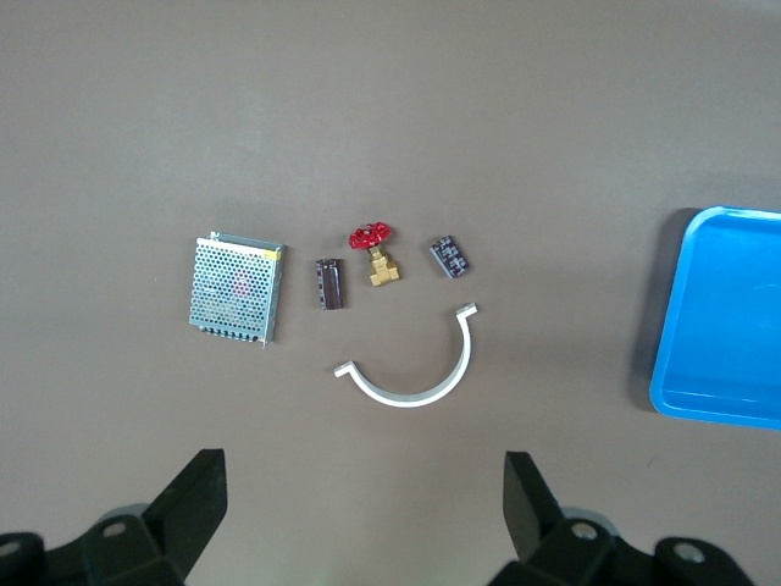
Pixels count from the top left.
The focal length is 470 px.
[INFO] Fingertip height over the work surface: 0.452 m
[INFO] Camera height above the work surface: 0.602 m
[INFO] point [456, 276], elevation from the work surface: 0.016 m
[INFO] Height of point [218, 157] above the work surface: 0.000 m
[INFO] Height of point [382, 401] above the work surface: 0.021 m
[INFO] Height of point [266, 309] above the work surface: 0.032 m
